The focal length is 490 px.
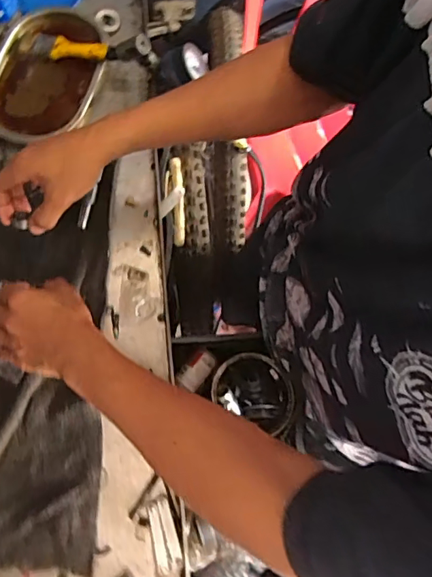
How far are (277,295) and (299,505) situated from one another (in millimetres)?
265

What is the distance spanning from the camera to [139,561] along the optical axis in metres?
0.539

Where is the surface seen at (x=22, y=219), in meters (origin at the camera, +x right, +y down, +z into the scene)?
(-0.210, -0.075, 0.495)

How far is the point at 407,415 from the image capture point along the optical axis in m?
0.302

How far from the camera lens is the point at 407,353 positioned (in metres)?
0.289

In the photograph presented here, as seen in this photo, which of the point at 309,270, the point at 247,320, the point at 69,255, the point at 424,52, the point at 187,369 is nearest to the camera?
the point at 424,52

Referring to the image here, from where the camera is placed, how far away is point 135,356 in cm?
57.7

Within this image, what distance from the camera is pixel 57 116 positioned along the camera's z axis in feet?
2.021

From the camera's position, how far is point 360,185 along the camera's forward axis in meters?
0.312

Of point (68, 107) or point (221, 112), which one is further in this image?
point (68, 107)

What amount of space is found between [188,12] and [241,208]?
0.796 metres

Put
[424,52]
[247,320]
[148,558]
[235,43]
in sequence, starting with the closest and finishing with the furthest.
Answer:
[424,52]
[148,558]
[235,43]
[247,320]

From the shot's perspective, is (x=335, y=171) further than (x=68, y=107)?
No

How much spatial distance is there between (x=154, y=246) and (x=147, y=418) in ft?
0.805

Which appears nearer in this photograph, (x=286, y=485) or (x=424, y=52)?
(x=424, y=52)

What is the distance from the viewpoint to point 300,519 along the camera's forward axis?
0.340 metres

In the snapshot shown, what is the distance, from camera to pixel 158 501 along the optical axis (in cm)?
54.7

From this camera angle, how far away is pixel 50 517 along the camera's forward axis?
0.521 metres

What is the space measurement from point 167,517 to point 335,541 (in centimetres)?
27.2

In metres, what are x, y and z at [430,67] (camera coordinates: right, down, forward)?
(0.109, -0.116, 0.259)

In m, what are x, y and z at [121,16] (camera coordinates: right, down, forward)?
(-0.137, -0.402, 0.653)

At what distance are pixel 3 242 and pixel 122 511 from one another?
1.108 feet

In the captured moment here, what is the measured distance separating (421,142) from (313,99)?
0.756 feet
